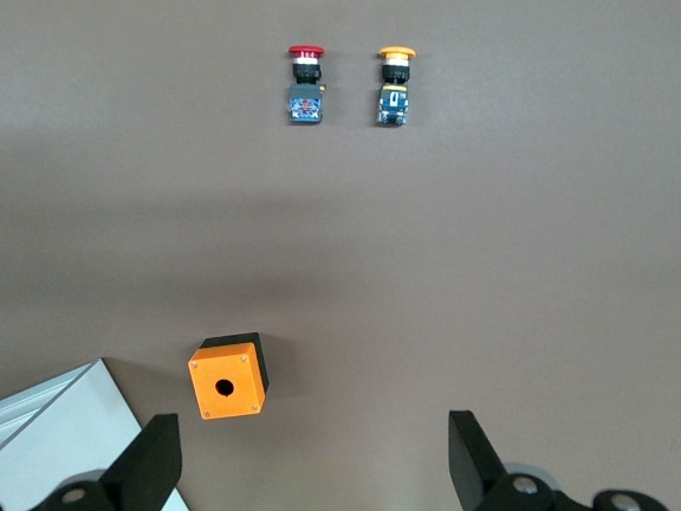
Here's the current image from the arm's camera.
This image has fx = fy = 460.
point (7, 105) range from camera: 521 mm
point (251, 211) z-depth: 545 mm
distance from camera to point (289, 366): 594 mm
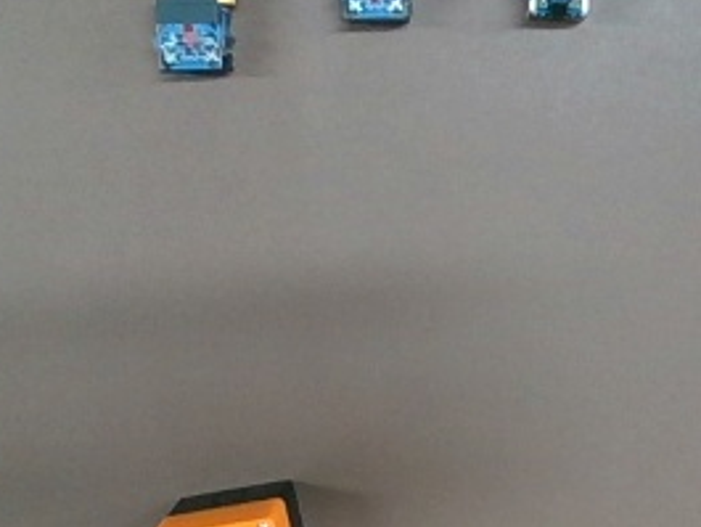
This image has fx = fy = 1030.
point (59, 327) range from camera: 613 mm
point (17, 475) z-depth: 629 mm
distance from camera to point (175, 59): 554 mm
